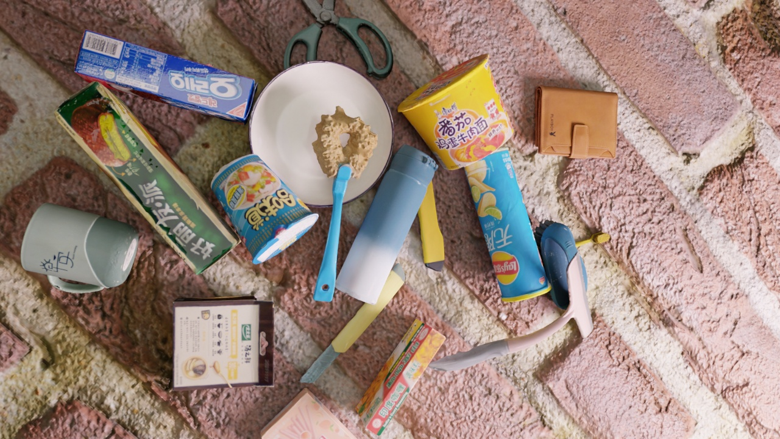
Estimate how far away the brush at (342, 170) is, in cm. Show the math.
Opposite edges: (365, 123), (314, 299)
Actual span across the line of sight ≈ 23.8 cm
Span in the image = √((365 − 314)² + (299 − 123)²) = 183 px
Focal length ≈ 560 px
Distance from the camera = focal length × actual span ÷ span in the image = 560 × 23.8 ÷ 183 = 72.8 cm
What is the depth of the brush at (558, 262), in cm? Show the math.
Opposite edges: (544, 221), (567, 307)
Actual span across the line of sight ≈ 13.0 cm
Span in the image = √((567 − 544)² + (307 − 221)²) = 89 px
Distance from the camera = focal length × actual span ÷ span in the image = 560 × 13.0 ÷ 89 = 81.8 cm
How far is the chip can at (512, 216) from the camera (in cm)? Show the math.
Opposite edges: (485, 156), (527, 299)
Actual span across the line of sight ≈ 21.2 cm
Span in the image = √((527 − 485)² + (299 − 156)²) = 149 px
Distance from the camera = focal length × actual span ÷ span in the image = 560 × 21.2 ÷ 149 = 79.7 cm
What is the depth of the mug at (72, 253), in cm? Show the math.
Opposite edges: (23, 238), (132, 267)
Actual span across the line of sight ≈ 13.6 cm
Span in the image = √((132 − 23)² + (267 − 238)²) = 113 px
Distance from the camera = focal length × actual span ÷ span in the image = 560 × 13.6 ÷ 113 = 67.4 cm
